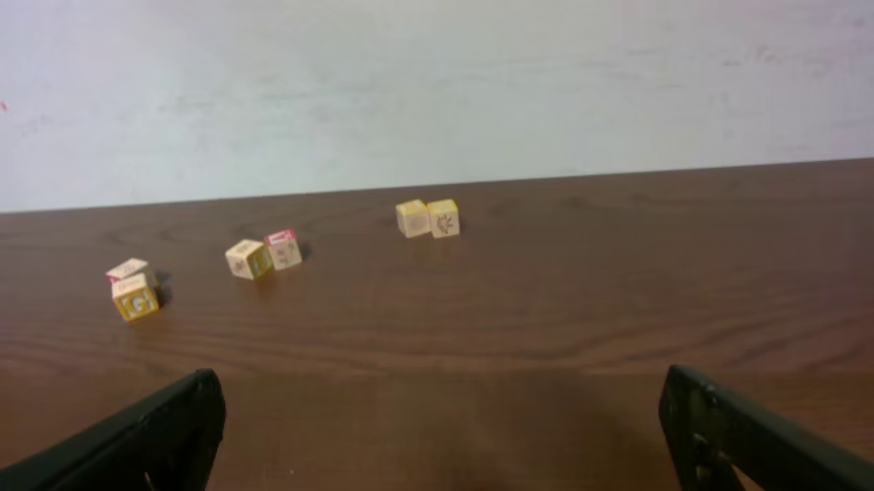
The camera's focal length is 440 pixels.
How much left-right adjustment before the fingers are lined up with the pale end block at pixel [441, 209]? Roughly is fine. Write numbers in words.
Right: seven millimetres
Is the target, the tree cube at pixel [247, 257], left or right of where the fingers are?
Left
